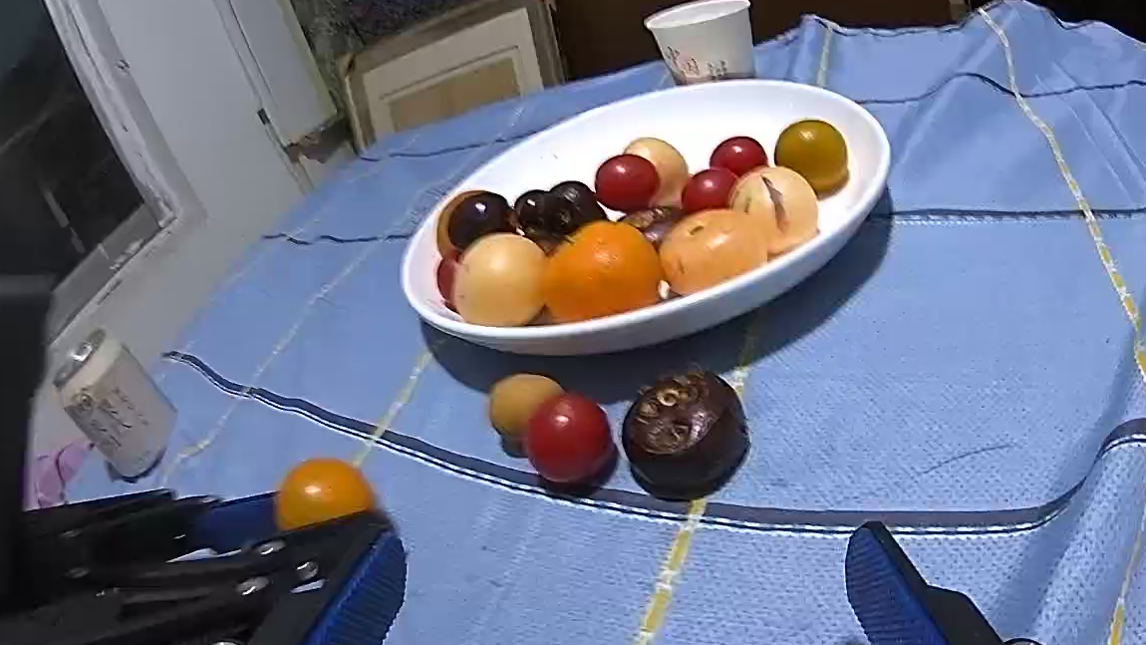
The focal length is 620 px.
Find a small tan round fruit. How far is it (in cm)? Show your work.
Location: (499, 272)
Edges: (496, 325), (503, 233)
Apparent size = √((503 − 496)² + (325 − 233)²) = 92 px
Real size ≈ 3.7 cm
Distance = focal length × real size ÷ apparent size = 620 × 3.7 ÷ 92 = 24.9 cm
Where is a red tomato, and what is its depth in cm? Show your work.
Location: (565, 434)
Edges: (549, 398), (586, 479)
Apparent size = √((586 − 549)² + (479 − 398)²) = 89 px
Real size ≈ 2.9 cm
Distance = focal length × real size ÷ apparent size = 620 × 2.9 ÷ 89 = 20.2 cm
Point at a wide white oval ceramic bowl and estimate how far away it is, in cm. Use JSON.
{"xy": [693, 119], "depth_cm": 37.7}
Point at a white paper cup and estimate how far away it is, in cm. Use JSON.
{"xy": [704, 38], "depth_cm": 35.7}
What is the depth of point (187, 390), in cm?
36.6
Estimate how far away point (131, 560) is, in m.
0.151
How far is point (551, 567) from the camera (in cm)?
18.7
